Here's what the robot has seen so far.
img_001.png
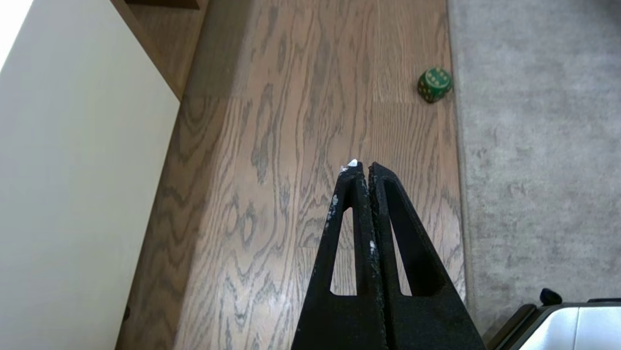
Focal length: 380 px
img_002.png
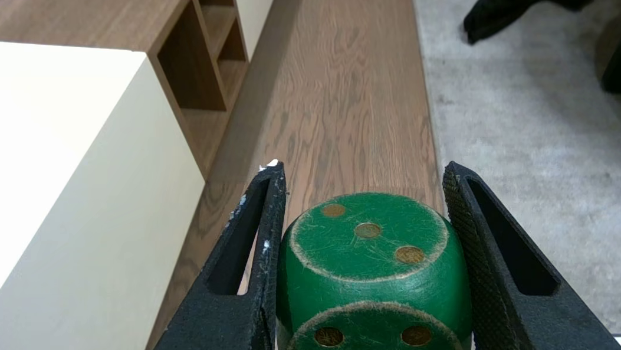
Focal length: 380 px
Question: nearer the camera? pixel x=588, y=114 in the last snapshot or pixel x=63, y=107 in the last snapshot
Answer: pixel x=63, y=107 in the last snapshot

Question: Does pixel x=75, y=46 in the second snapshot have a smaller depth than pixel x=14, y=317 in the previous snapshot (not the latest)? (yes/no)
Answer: no

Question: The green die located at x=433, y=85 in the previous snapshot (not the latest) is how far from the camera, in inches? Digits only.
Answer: 28.8

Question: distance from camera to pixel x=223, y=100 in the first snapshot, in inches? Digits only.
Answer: 31.6

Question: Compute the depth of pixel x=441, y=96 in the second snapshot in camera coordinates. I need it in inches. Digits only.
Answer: 41.4

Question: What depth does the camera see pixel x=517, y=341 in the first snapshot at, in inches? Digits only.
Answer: 15.1

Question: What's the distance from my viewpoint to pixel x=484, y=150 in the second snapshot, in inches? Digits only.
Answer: 36.6

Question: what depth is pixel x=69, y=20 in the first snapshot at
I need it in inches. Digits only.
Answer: 15.5

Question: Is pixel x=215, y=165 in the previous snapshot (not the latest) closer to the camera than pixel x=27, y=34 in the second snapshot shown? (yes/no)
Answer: no

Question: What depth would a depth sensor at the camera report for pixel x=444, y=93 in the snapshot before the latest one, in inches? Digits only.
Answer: 29.3

